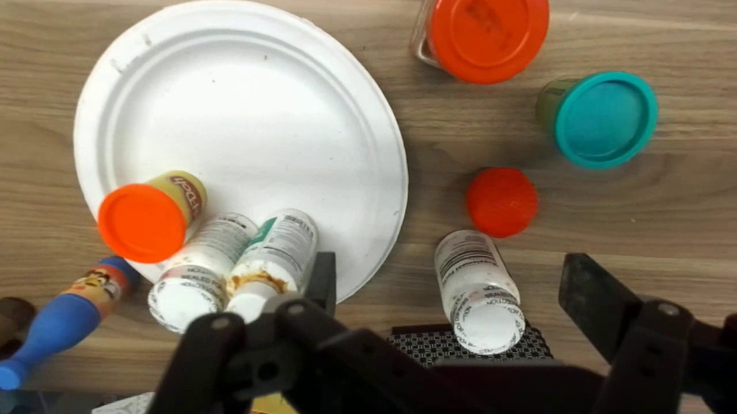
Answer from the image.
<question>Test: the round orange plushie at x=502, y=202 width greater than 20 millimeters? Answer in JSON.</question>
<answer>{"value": true}</answer>
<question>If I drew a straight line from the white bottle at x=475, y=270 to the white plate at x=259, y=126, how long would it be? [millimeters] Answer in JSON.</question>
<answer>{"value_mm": 167}</answer>
